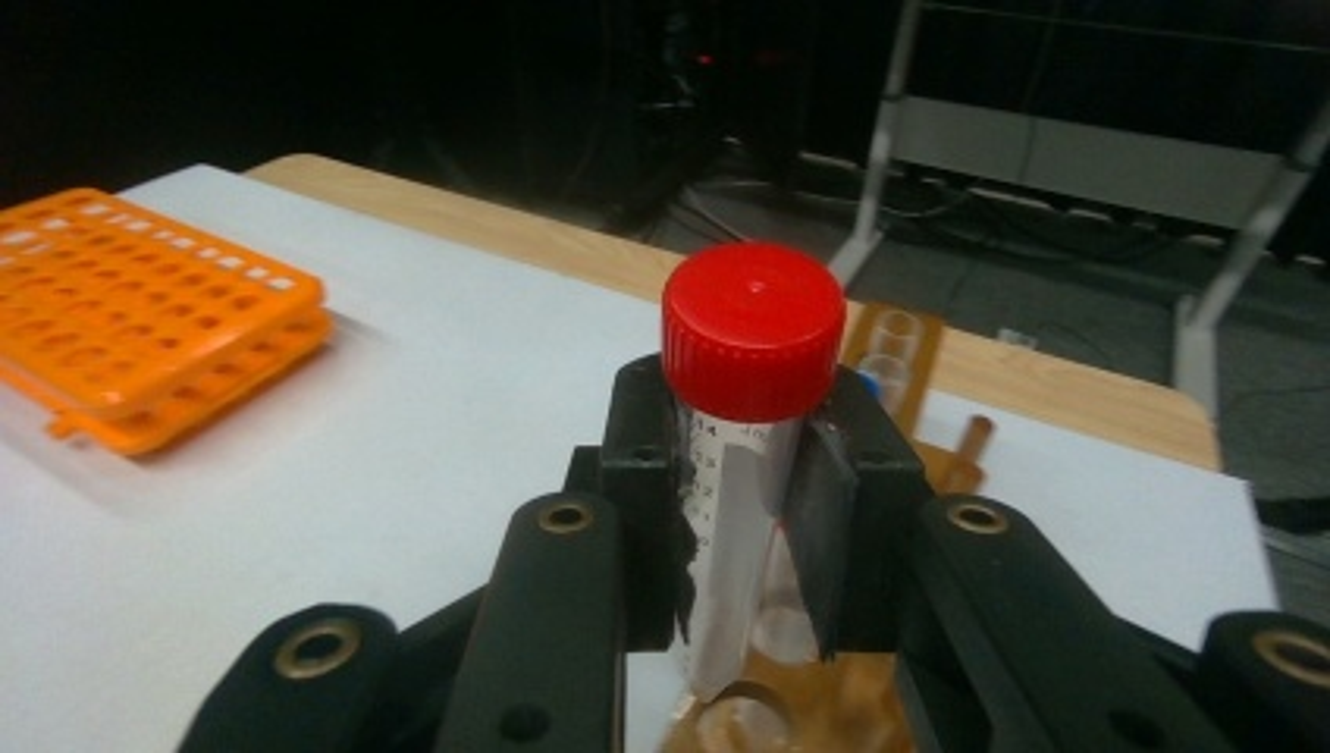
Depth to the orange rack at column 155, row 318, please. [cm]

I'd estimate 34.7 cm.

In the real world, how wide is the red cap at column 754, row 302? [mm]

Roughly 20 mm.

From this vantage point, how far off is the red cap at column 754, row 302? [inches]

3.2 in from the camera.

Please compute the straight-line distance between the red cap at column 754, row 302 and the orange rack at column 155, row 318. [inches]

approx 15.0 in

